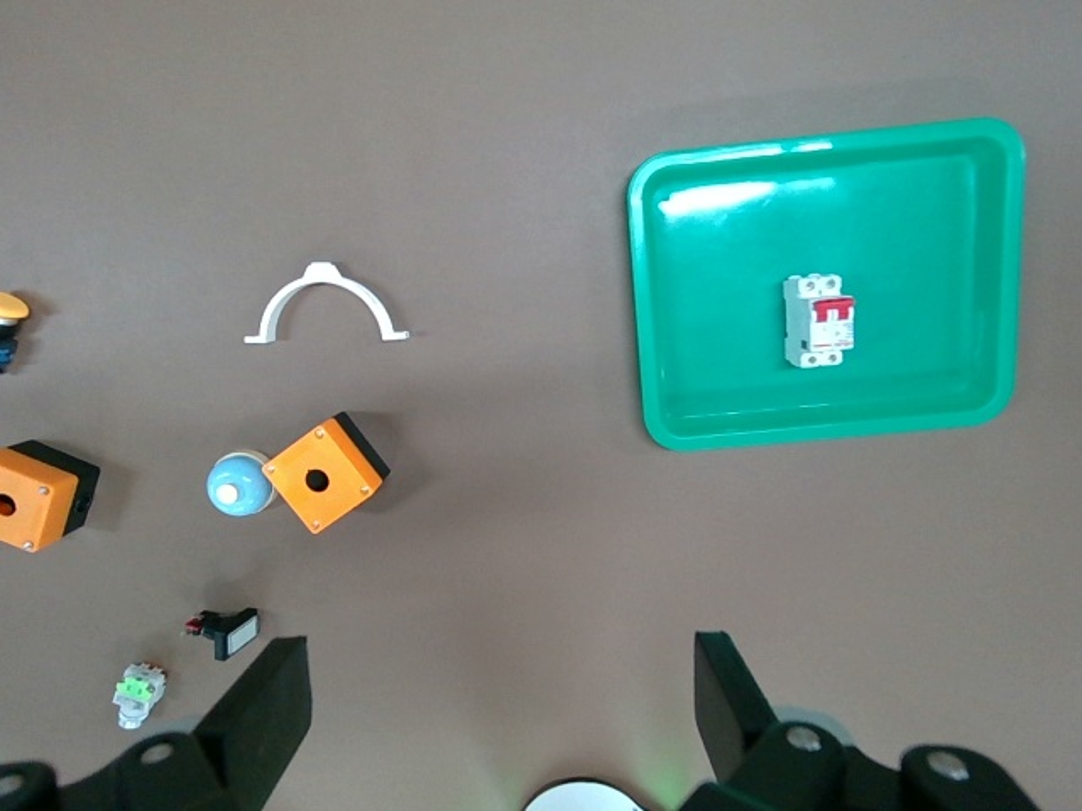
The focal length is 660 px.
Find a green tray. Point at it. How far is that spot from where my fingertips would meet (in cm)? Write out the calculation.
Where the fingertips would meet: pixel (501, 646), depth ≈ 16.4 cm
Green tray: pixel (907, 212), depth ≈ 57.9 cm
Forward = object depth − fingertip depth = 57.9 − 16.4 = 41.5 cm
Right of the fingertips ≈ 33.4 cm
Down from the fingertips ≈ -23.5 cm
Straight-line distance = √(forward² + right² + down²) = √(41.5² + 33.4² + (-23.5)²) = 58.2 cm
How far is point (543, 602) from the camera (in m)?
0.670
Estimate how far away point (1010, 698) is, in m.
0.673
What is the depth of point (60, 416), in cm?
64.6
